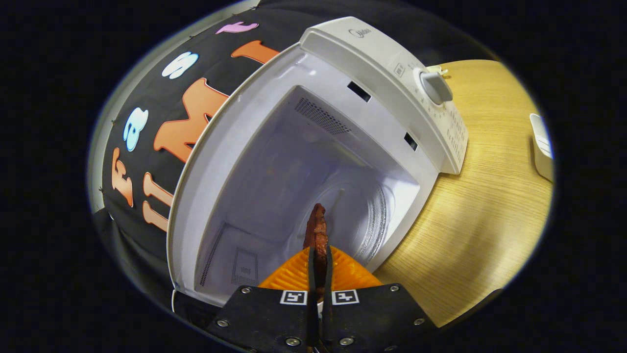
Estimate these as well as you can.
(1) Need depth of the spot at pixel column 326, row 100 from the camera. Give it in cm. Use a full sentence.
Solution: The z-distance from the camera to the spot at pixel column 326, row 100 is 10.5 cm.
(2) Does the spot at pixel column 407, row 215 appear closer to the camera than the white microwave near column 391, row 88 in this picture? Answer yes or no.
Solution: No.
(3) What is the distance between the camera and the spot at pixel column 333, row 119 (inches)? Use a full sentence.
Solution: From where the picture was taken, the spot at pixel column 333, row 119 is about 5.2 in away.
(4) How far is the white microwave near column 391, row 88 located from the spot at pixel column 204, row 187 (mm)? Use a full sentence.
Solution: The direct distance between the white microwave near column 391, row 88 and the spot at pixel column 204, row 187 works out to 161 mm.
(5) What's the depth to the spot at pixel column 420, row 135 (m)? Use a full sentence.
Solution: The distance from the camera to the spot at pixel column 420, row 135 is 0.133 m.
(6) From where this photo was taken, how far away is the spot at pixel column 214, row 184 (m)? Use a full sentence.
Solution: The camera is separated from the spot at pixel column 214, row 184 by 0.089 m.
